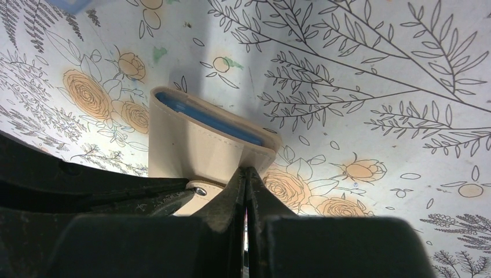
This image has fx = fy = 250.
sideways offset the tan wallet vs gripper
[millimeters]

29 millimeters left.

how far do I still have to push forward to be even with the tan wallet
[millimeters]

7 millimeters.

